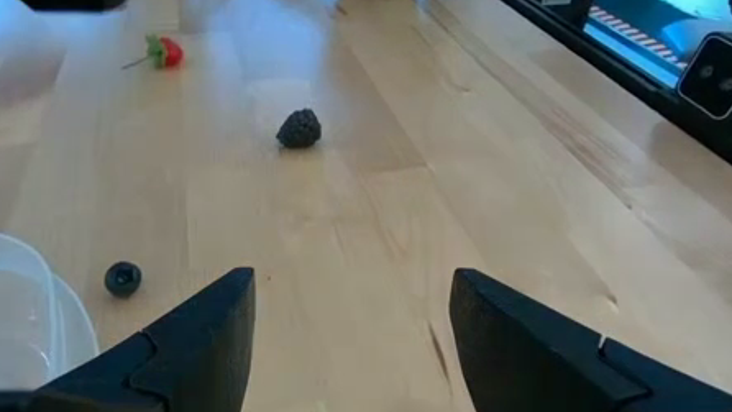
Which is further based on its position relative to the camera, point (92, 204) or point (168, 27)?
point (168, 27)

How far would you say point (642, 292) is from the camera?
0.260m

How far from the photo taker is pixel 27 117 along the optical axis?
33.5 centimetres

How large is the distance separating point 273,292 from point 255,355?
34mm

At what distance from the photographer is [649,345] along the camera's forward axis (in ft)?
0.777

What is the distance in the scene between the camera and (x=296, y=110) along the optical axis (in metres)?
0.335

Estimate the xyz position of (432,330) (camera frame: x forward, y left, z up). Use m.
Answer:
(0.231, -0.027, -0.053)

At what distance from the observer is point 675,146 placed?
1.204 ft

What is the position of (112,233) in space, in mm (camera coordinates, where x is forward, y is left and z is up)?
(258, 129, -14)

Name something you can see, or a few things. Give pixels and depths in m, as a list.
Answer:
- blackberry [299, 128]: 0.327 m
- stem [155, 53]: 0.402 m
- blueberry [120, 279]: 0.228 m

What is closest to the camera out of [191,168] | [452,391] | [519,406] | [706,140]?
[519,406]

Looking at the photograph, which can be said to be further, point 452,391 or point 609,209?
point 609,209

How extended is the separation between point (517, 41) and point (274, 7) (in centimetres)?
23.5

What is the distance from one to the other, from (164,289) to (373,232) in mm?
107

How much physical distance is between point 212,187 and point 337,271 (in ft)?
0.306

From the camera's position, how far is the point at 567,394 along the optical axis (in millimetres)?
70

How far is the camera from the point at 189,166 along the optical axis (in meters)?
0.307

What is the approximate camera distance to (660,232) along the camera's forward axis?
29.7 centimetres
